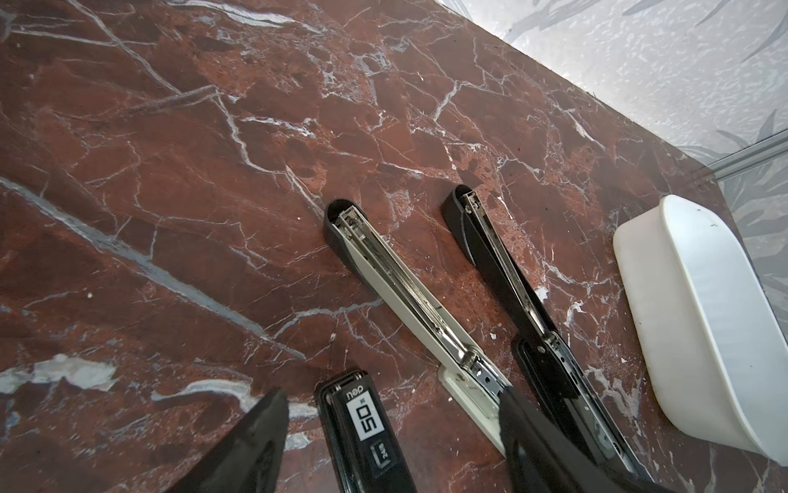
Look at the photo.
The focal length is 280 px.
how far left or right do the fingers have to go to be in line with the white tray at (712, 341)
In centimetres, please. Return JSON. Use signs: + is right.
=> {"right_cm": 29.0}
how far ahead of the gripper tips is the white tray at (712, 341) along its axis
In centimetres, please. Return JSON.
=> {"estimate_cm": 12.0}
